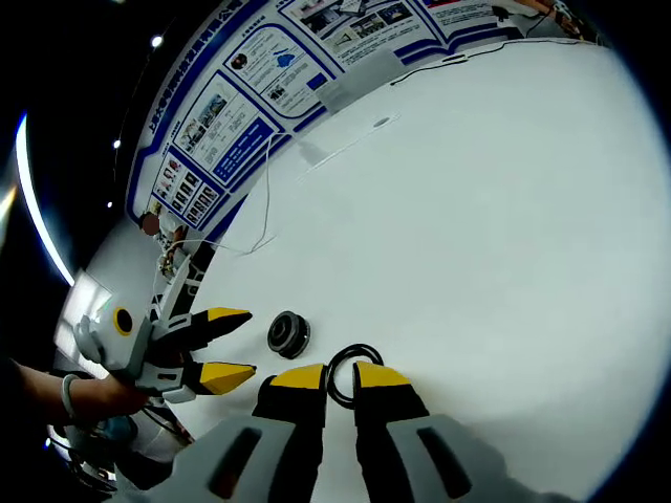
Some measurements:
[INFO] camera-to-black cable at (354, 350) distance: 6.0 inches
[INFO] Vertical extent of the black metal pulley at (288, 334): 0.8 inches
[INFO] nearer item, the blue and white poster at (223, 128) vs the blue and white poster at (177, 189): the blue and white poster at (223, 128)
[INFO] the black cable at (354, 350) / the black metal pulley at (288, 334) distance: 2.5 inches
